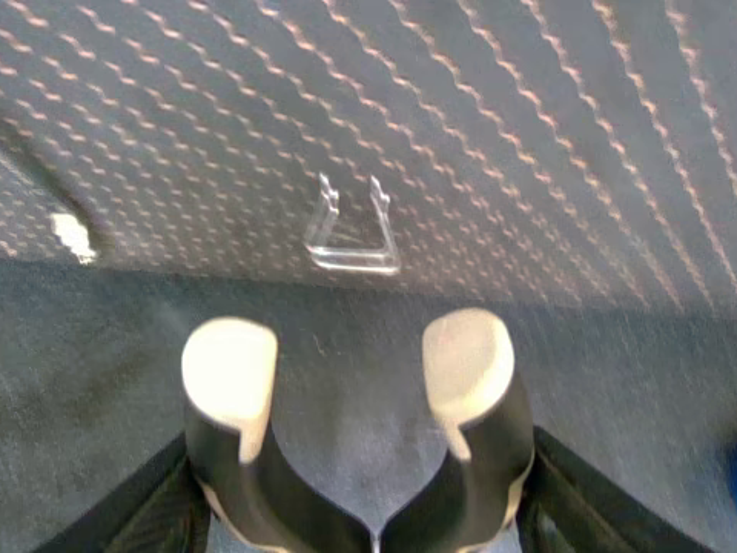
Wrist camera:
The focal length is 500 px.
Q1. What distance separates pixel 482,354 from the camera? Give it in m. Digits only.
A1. 0.078

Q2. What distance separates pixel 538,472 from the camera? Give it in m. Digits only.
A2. 0.082

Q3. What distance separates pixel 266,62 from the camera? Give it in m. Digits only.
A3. 0.203

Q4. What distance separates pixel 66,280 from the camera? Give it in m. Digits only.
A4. 0.345

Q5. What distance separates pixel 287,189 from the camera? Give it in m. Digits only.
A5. 0.287

